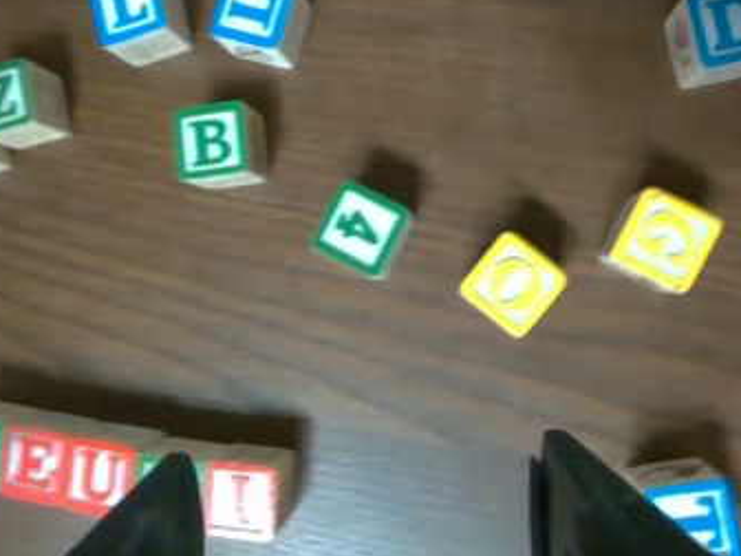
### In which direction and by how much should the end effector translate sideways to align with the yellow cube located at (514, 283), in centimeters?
6 centimeters right.

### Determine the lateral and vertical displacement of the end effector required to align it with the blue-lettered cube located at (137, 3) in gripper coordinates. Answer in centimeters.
9 centimeters left / 4 centimeters up.

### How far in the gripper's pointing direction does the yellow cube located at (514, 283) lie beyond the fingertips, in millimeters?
167 millimeters.

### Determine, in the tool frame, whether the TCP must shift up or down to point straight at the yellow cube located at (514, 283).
Down.

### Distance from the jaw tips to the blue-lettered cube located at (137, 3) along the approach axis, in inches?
10 inches.

